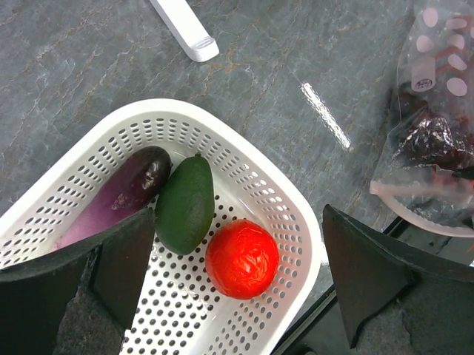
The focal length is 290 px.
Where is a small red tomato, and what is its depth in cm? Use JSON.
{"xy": [242, 257], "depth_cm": 27.4}
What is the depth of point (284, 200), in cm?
28.1
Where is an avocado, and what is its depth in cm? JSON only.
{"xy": [185, 203], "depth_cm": 27.1}
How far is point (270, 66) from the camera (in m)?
0.368
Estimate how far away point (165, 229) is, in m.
0.273
